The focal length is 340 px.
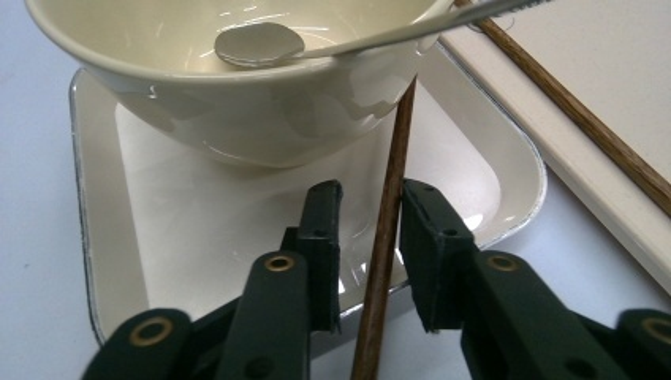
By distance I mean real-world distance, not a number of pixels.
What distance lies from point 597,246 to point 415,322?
7.2 centimetres

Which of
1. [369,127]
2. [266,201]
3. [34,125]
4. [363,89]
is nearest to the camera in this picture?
[363,89]

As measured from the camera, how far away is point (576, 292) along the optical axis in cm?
11.2

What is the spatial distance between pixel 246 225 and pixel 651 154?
164 millimetres

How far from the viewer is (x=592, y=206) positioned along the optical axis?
0.122 meters

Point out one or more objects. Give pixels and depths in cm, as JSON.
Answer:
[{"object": "metal spoon", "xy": [258, 43], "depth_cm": 14.3}, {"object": "small square plate", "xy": [102, 238], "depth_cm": 10.7}]

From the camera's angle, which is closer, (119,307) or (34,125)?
(119,307)

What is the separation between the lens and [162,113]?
0.082 meters

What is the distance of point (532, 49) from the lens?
17.2cm

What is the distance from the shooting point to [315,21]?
6.15 inches

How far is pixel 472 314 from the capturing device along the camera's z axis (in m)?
0.065

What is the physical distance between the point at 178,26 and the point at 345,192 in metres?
0.095

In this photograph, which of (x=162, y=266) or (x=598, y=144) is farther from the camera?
(x=598, y=144)

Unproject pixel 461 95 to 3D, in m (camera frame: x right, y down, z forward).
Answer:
(0.054, -0.039, 0.144)

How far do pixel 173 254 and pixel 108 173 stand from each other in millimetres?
41

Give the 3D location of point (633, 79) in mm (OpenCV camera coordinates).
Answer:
(141, -51, 160)

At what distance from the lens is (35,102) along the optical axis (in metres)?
0.156

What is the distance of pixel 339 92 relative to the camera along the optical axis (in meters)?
0.078
